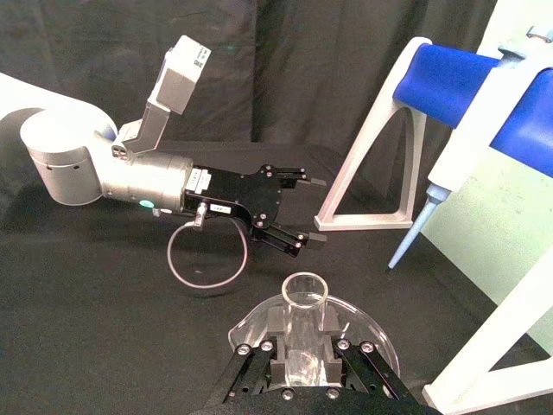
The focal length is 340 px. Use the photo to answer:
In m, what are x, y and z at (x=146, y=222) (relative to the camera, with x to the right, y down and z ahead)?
(-0.182, 0.020, 0.478)

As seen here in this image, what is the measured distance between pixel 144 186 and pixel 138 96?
445 millimetres

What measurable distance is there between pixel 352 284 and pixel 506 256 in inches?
19.54

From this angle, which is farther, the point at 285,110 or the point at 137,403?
the point at 285,110

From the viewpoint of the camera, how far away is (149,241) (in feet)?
1.457

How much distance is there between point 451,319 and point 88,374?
1.273 feet

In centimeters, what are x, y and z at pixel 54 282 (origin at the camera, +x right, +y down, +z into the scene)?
(-24.1, 8.0, 36.6)

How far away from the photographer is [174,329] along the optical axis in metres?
0.335

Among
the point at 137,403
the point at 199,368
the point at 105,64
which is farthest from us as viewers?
the point at 105,64

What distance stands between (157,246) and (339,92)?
21.95 inches

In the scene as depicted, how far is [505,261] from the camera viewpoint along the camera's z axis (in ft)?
2.396

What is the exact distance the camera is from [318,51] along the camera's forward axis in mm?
729

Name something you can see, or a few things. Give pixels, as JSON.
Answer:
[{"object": "tube", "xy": [304, 298]}]

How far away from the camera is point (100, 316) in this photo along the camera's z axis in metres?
0.337

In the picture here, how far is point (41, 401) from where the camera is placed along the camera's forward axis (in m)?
0.265

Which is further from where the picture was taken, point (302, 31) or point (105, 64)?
point (302, 31)

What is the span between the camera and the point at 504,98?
26.8 cm

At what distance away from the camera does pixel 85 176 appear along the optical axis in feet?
1.077
